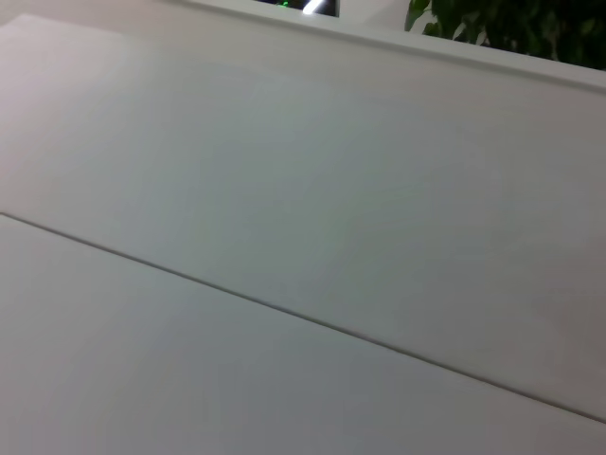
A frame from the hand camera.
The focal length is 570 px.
Q1. Depth-wise, pixel 267,209 or pixel 434,437: which comes first? Answer in JSON.
A1. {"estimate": "pixel 434,437"}

Q2. Find the depth of pixel 479,395. Report lengths in metres. Round it. Answer in JSON.
A2. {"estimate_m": 0.48}

Q3. From the camera's point of view, is pixel 76,347 or pixel 15,151 farther away? Answer in JSON.
A3. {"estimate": "pixel 15,151"}

Q4. Tell me the distance from the viewpoint to pixel 50,117. Report lengths in metres. Round it. Answer in JSON.
A4. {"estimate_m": 0.67}

